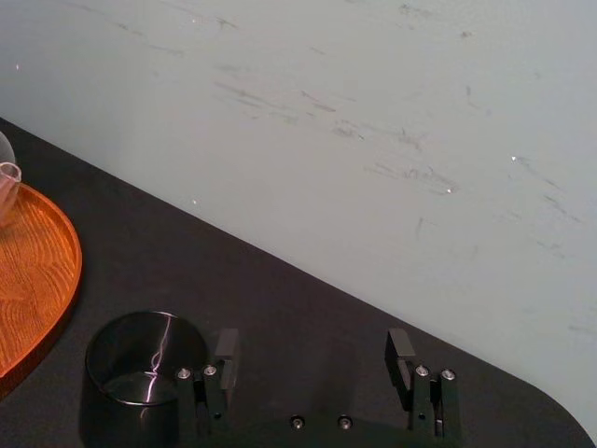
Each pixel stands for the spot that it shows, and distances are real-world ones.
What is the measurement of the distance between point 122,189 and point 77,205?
0.072 metres

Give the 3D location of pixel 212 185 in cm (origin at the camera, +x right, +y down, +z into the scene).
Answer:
(-11.2, -5.6, 46.4)

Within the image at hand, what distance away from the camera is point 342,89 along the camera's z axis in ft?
1.249

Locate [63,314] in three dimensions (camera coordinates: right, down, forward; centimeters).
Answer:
(-17.2, 6.2, 26.5)

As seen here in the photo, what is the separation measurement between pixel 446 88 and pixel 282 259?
26.7 cm

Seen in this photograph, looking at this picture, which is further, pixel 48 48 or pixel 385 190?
pixel 48 48

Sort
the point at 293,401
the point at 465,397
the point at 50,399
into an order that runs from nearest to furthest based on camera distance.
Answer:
the point at 50,399 < the point at 293,401 < the point at 465,397

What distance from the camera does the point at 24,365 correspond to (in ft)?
0.746

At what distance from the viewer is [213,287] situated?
371 millimetres

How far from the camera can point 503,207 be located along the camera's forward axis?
374 mm

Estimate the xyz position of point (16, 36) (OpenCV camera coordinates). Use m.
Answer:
(-0.368, -0.250, 0.473)

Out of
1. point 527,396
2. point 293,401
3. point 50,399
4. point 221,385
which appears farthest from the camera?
point 527,396

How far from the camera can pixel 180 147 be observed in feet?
1.501

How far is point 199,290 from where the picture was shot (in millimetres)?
360

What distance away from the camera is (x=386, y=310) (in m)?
0.453

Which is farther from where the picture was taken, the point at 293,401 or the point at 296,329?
the point at 296,329

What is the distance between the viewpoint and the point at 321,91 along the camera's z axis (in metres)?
0.387

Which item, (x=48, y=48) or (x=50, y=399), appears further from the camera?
(x=48, y=48)

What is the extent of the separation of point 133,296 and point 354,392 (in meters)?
0.212

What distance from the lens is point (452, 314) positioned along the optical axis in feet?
1.414

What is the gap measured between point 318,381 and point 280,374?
0.114 ft

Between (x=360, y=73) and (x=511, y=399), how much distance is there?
37.6 centimetres

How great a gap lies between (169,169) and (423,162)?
0.310m
